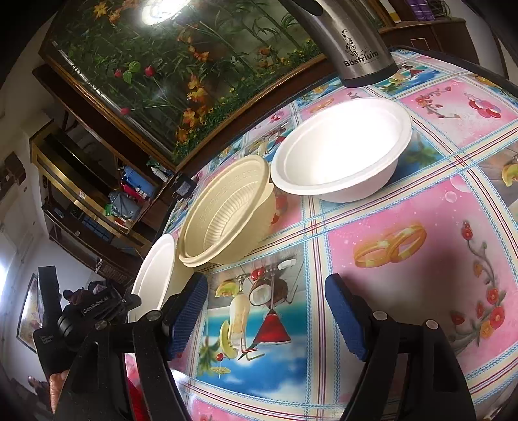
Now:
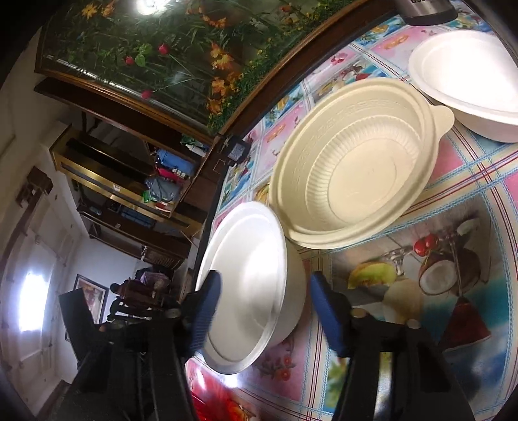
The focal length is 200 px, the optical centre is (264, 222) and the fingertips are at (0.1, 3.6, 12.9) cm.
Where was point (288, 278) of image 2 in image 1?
[170, 287]
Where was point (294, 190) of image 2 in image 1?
[197, 230]
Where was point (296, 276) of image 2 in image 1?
[178, 287]
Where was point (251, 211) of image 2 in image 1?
[168, 241]
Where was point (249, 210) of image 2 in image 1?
[168, 239]
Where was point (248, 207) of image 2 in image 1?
[167, 237]
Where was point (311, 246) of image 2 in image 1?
[187, 264]
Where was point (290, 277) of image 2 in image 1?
[172, 287]
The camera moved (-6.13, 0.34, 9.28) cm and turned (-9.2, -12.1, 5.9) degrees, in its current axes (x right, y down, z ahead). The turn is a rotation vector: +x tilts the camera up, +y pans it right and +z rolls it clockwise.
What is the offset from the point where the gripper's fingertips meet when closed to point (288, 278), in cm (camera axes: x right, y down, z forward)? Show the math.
In image 1: (170, 287)
Lens distortion: too large to triangulate
Depth by eye ≈ 10.9 cm
Right of the camera = (x - centre x) · depth / focal length = (288 - 264) · 10.9 / 200 = 1.3 cm
Down from the camera = (y - centre y) · depth / focal length = (278 - 222) · 10.9 / 200 = 3.1 cm
Offset = (right, down, depth) - fingertips = (1.3, 3.1, 10.9) - (0.1, 3.6, 12.9) = (1.2, -0.5, -2.0) cm
Would closing now pinch that exact spot? maybe
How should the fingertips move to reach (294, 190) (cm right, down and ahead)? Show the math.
In image 1: (197, 230)
Lens distortion: too large to triangulate
Depth by eye ≈ 17.6 cm
Right of the camera = (x - centre x) · depth / focal length = (294 - 264) · 17.6 / 200 = 2.6 cm
Down from the camera = (y - centre y) · depth / focal length = (190 - 222) · 17.6 / 200 = -2.8 cm
Offset = (right, down, depth) - fingertips = (2.6, -2.8, 17.6) - (0.1, 3.6, 12.9) = (2.5, -6.4, 4.7) cm
Would closing now pinch that exact spot? no
